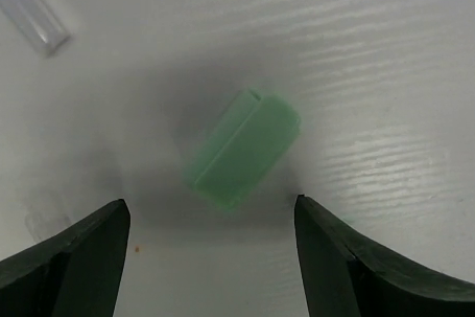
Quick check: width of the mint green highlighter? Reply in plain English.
0.023 meters wide.

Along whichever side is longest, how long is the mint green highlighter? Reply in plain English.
Looks like 0.042 meters.

